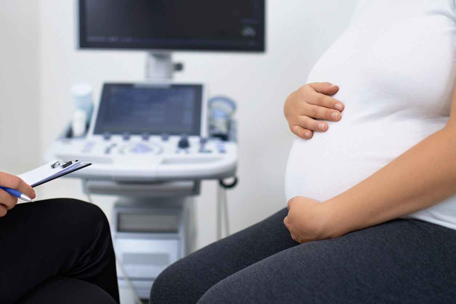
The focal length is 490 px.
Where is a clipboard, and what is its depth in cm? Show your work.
Position in the image: (51, 171)
Opposite edges: (18, 176), (90, 163)
Size in the image = √((90 − 18)² + (176 − 163)²) = 73 px
True size ≈ 14.6 cm
Distance from the camera = focal length × true size ÷ size in the image = 490 × 14.6 ÷ 73 = 98.0 cm
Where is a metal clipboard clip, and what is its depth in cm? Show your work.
Position in the image: (63, 164)
Opposite edges: (50, 166), (78, 161)
Size in the image = √((78 − 50)² + (166 − 161)²) = 28 px
True size ≈ 5.7 cm
Distance from the camera = focal length × true size ÷ size in the image = 490 × 5.7 ÷ 28 = 99.8 cm
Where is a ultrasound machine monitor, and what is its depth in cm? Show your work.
Position in the image: (150, 110)
Opposite edges: (94, 113), (205, 108)
Size in the image = √((205 − 94)² + (113 − 108)²) = 111 px
True size ≈ 34.6 cm
Distance from the camera = focal length × true size ÷ size in the image = 490 × 34.6 ÷ 111 = 152.7 cm
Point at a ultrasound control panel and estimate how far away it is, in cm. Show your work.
Position in the image: (149, 136)
Opposite edges: (50, 146), (234, 142)
Size in the image = √((234 − 50)² + (146 − 142)²) = 184 px
True size ≈ 54.7 cm
Distance from the camera = focal length × true size ÷ size in the image = 490 × 54.7 ÷ 184 = 145.7 cm
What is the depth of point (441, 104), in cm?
88.6
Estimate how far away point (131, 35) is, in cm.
154.2
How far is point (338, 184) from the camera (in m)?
0.934
